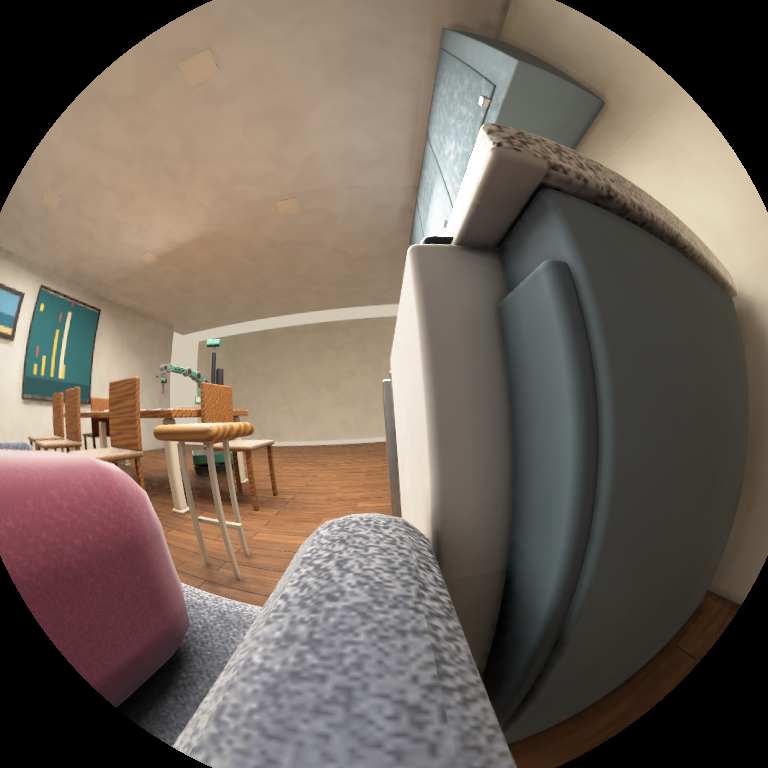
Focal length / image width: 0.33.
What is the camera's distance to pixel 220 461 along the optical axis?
97.12 inches

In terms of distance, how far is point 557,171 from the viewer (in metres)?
0.11

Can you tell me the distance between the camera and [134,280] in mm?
2473

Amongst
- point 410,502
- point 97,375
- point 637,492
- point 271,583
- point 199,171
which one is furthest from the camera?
point 97,375

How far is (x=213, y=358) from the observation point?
8.535 feet

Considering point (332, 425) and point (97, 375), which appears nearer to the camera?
point (97, 375)

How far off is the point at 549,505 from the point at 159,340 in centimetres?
683.1

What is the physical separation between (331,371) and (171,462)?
4.89 m

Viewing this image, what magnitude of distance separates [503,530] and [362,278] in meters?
4.44

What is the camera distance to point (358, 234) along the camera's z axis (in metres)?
2.91

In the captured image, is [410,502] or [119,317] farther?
[119,317]

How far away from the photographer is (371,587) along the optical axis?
9.4 cm

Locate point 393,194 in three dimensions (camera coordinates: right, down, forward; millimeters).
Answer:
(103, -2055, 2215)

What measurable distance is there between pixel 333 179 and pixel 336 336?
4.37m

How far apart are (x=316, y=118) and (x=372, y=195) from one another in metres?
1.13

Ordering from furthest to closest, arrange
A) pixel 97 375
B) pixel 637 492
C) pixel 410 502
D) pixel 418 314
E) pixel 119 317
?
1. pixel 119 317
2. pixel 97 375
3. pixel 410 502
4. pixel 418 314
5. pixel 637 492

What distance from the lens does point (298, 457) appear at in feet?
12.10

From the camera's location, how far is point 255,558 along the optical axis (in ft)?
2.92

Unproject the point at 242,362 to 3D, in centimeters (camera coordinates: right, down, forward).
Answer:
(-380.3, -57.8, 607.4)

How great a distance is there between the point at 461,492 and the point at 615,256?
242 millimetres

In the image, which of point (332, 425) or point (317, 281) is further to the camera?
point (332, 425)

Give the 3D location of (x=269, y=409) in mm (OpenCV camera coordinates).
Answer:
(-2902, 646, 5961)

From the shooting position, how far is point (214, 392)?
1.68m
